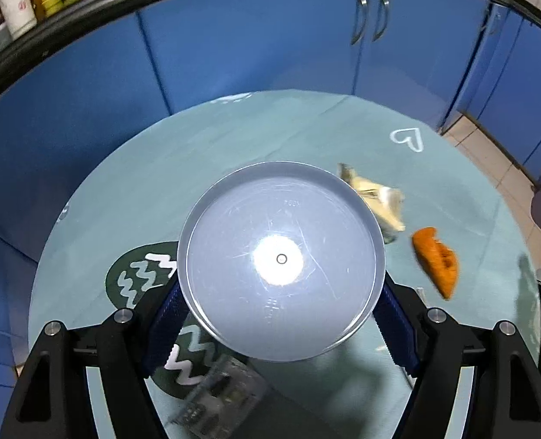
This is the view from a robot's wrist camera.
> How far from the camera would you say the point at <224, 368> is in cm? Return JSON.
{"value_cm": 17.8}
> How far from the camera would you say the point at <275, 193> is in cm? Return JSON.
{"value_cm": 9.9}
> How far from the camera would you say the point at <468, 164> is in cm? Return JSON.
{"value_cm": 26.4}
> How far from the camera would you say the point at <218, 307> is in cm? Return JSON.
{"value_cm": 8.7}
> How far from the camera would you say the point at <152, 330> is in cm? Return JSON.
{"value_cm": 7.4}
> How far from the camera would you say the point at <201, 15> is in cm? Return JSON.
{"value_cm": 24.5}
> How long would a straight line from the point at <224, 368> to the point at <201, 15> be in cm? Return JSON.
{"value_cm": 36.4}
